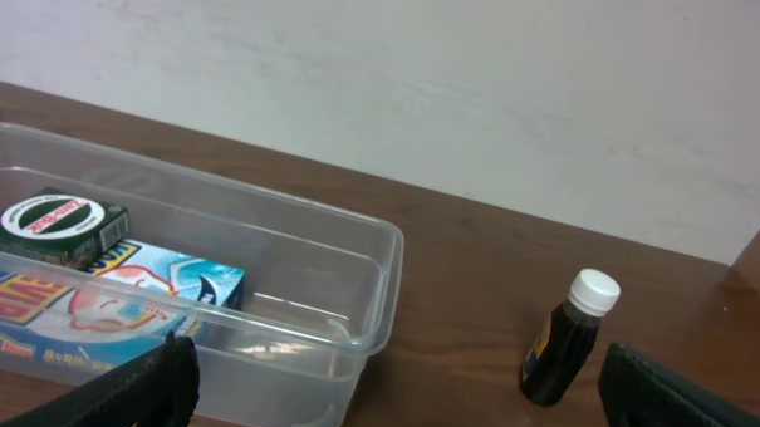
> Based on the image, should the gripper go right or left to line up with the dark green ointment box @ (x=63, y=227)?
Left
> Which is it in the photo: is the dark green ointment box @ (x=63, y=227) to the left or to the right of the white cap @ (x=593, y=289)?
Left
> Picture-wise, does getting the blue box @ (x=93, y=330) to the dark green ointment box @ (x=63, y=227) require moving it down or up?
Up
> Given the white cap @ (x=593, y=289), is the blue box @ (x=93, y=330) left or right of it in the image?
Left
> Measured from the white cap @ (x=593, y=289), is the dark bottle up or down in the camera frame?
Down
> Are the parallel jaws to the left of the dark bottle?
Yes
